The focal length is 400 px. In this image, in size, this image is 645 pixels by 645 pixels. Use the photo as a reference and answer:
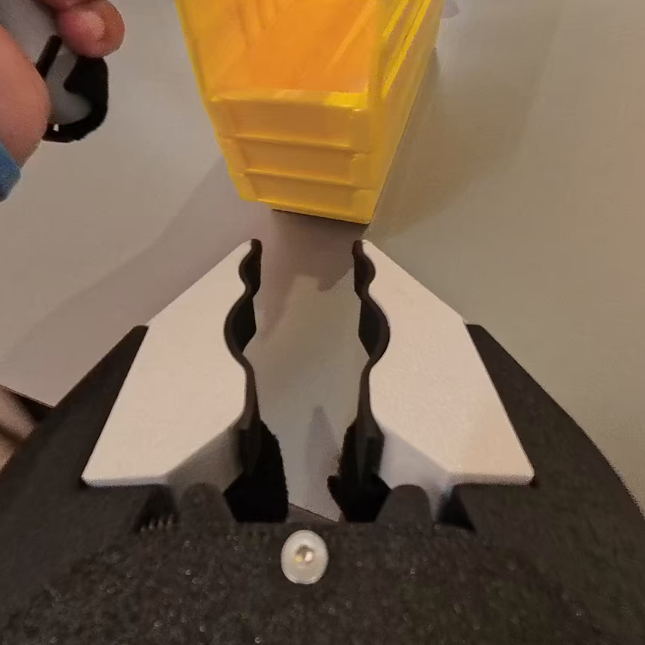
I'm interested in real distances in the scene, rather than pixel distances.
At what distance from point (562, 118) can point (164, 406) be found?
1.233ft

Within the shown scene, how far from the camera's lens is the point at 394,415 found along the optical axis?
7.5 cm

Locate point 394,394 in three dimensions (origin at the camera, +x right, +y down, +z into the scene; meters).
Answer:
(0.014, 0.013, 0.078)

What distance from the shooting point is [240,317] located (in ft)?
0.328

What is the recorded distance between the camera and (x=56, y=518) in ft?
0.195

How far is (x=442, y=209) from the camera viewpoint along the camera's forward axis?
0.282 metres

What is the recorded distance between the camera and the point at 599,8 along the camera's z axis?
39.0cm

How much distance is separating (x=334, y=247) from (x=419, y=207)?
7.1 centimetres

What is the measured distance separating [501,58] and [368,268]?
382mm

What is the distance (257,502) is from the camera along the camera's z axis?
202 millimetres

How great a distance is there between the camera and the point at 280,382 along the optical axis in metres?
0.232

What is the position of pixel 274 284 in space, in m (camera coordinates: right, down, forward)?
(-0.034, -0.027, 0.267)

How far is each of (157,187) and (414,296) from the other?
30.5 centimetres

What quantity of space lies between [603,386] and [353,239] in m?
0.167

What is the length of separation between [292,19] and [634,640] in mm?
346

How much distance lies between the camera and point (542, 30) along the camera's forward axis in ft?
1.252

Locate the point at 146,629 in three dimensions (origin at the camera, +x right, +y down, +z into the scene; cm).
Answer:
(-2.0, 3.3, 4.7)

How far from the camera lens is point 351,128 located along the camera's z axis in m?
0.199
